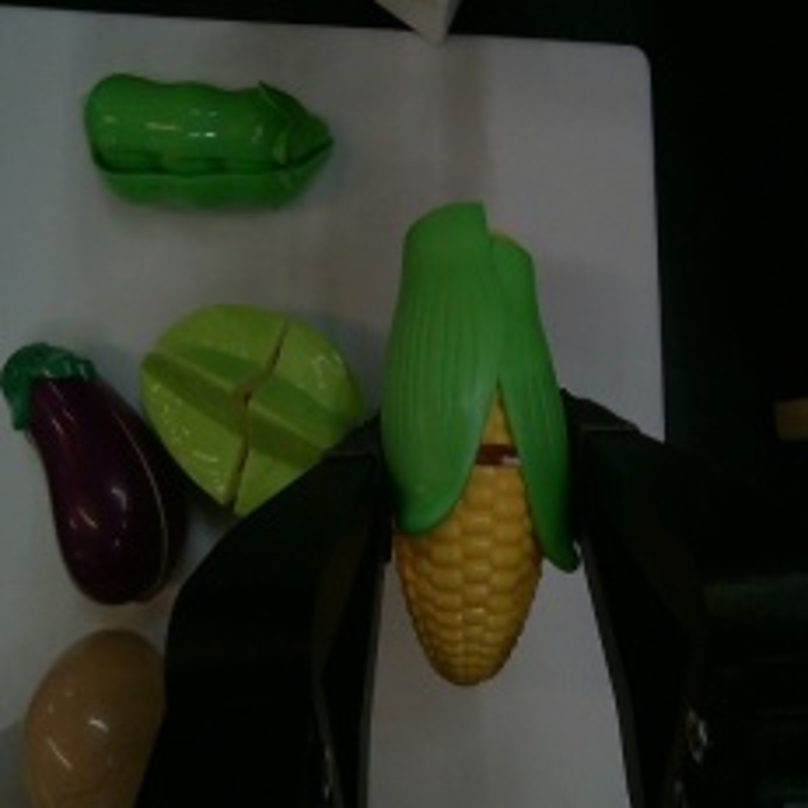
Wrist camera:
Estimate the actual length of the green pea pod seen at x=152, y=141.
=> Approx. 2.8 inches.
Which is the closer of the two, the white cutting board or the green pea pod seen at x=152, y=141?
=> The green pea pod.
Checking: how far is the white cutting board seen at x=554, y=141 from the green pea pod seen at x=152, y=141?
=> Approx. 5.3 inches.
